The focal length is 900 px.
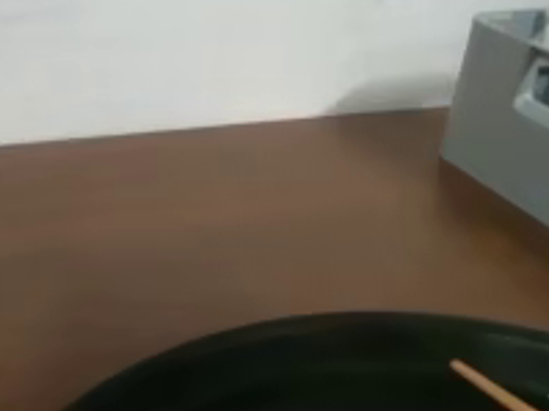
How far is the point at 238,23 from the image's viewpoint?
0.66m

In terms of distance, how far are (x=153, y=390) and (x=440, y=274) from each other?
20.9 cm

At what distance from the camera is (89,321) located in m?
0.44

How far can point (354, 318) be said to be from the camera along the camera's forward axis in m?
0.43

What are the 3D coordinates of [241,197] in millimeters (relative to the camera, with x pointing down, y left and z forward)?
(-5, 23, 585)

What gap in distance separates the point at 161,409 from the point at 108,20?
1.090 ft

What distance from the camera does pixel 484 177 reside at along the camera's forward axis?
638 millimetres

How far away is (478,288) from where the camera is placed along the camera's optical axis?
50.7 cm

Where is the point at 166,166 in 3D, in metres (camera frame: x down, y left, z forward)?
(-0.026, 0.075, 0.614)

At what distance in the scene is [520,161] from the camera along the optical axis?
0.61 m

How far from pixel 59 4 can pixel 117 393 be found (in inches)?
12.83

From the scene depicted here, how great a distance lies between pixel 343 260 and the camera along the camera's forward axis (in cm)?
52.2

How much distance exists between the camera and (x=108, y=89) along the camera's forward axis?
640 mm

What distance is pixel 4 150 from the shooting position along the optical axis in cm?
61.3

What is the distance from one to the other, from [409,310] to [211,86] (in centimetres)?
27.0

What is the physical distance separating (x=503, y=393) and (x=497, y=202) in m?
0.22

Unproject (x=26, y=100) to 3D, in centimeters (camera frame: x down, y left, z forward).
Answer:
(-7.3, 17.4, 61.6)
